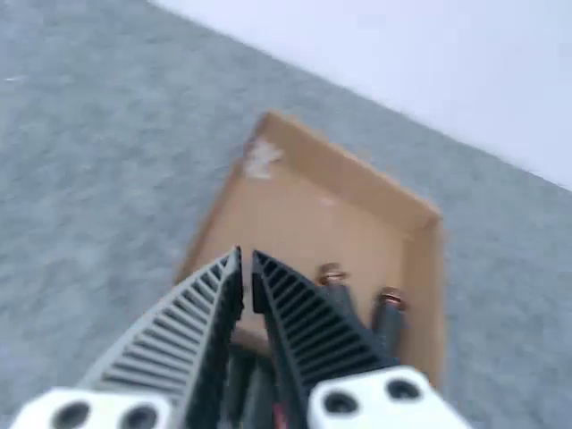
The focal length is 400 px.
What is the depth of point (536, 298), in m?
0.367
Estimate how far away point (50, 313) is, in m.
0.194
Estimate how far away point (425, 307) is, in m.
0.271
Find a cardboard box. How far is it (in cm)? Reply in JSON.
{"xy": [313, 207], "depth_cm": 30.2}
